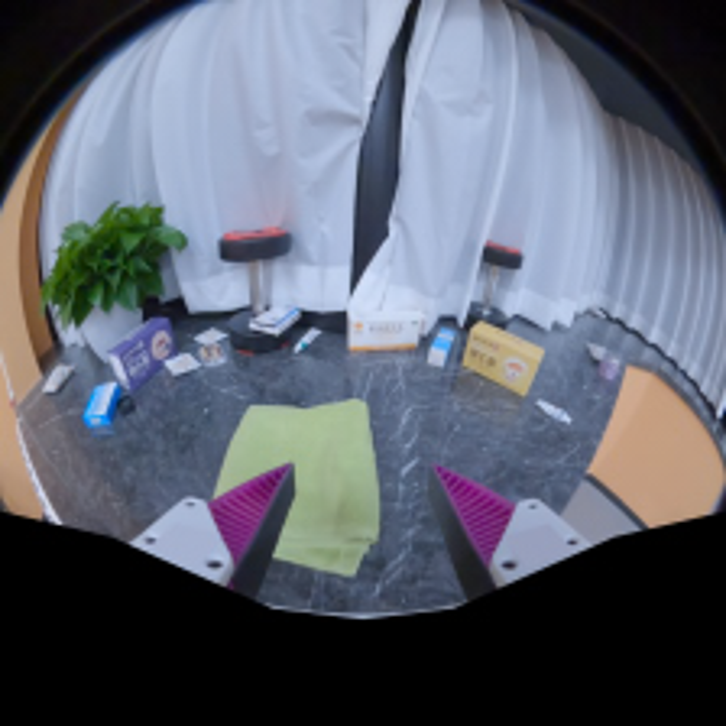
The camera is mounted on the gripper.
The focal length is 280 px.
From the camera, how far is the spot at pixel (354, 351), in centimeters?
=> 65.6 centimeters or so.
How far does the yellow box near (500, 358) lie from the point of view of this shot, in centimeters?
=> It's 55.9 centimeters away.
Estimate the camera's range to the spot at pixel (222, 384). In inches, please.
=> It's about 20.3 inches away.
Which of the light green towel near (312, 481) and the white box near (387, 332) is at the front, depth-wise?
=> The light green towel is the nearer one.
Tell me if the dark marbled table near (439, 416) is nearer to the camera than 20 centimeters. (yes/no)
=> No
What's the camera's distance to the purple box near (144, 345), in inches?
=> 18.8 inches, roughly.
